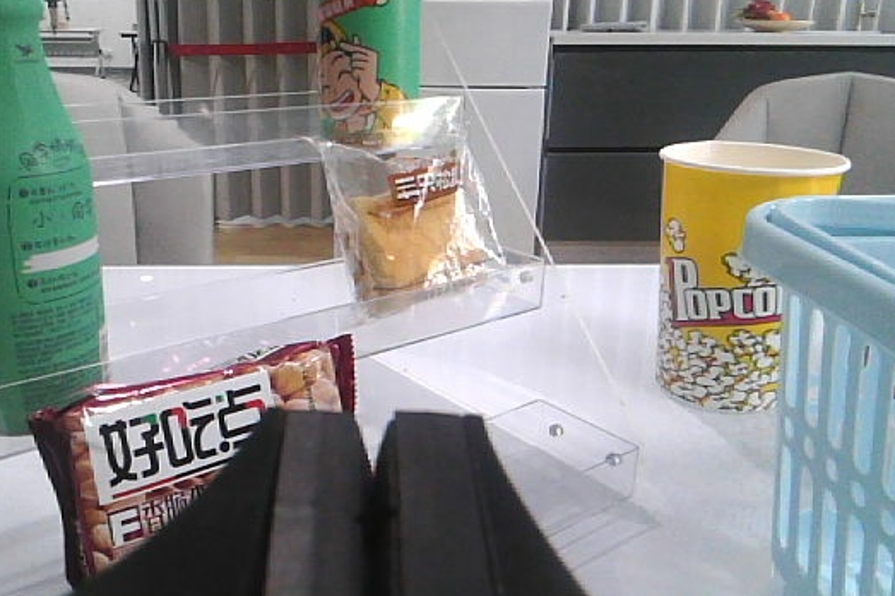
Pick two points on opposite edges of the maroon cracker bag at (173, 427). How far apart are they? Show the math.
Physical span: about 12.4 cm
Endpoints: (57, 499), (312, 342)
Apparent span = sqrt((312 - 57)^2 + (499 - 342)^2) = 299 px
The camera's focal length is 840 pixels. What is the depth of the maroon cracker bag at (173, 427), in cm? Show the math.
Depth = focal length * physical span / apparent span = 840 * 12.4 / 299 = 34.8 cm
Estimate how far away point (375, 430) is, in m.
0.58
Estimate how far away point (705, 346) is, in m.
0.59
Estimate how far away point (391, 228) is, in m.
0.47
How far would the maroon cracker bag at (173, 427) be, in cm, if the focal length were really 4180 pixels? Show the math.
Depth = focal length * physical span / apparent span = 4180 * 12.4 / 299 = 173.4 cm
